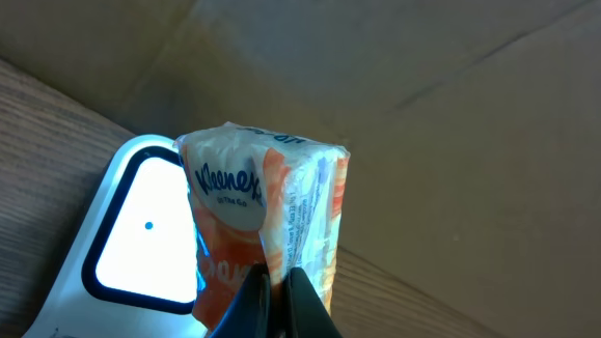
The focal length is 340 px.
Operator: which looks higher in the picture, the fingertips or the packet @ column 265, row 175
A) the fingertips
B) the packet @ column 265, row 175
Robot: B)
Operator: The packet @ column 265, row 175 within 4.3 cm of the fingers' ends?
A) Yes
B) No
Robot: A)
